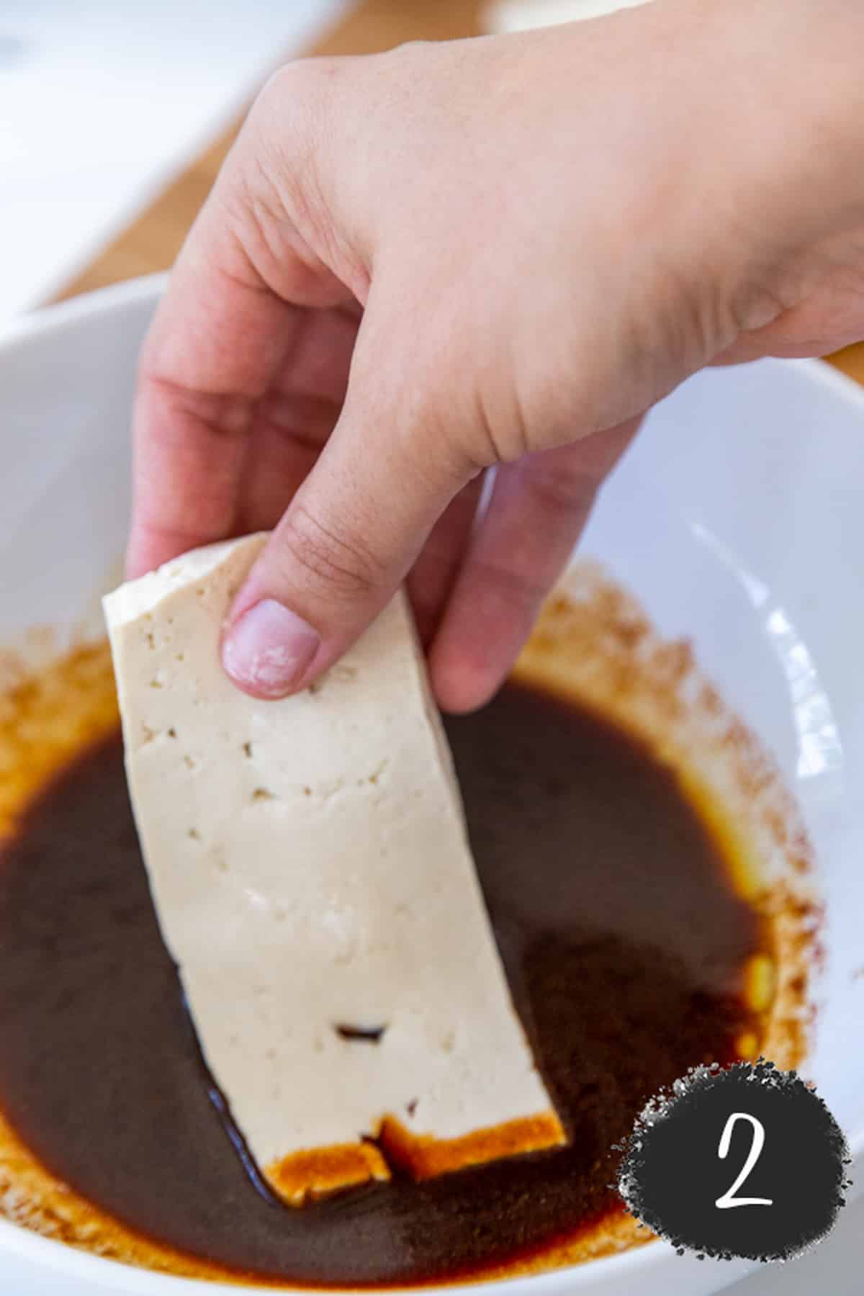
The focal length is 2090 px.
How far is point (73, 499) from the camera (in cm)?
43.1
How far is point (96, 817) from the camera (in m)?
0.407
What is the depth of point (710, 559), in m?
0.437
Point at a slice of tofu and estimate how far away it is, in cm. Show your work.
Position in the image: (317, 893)
Edges: (183, 561), (432, 1173)
Size in the image = sqrt((432 - 183)^2 + (1173 - 561)^2) = 661 px
Physical size ≈ 11.0 cm
Depth = focal length * physical size / size in the image = 2090 * 11.0 / 661 = 34.8 cm
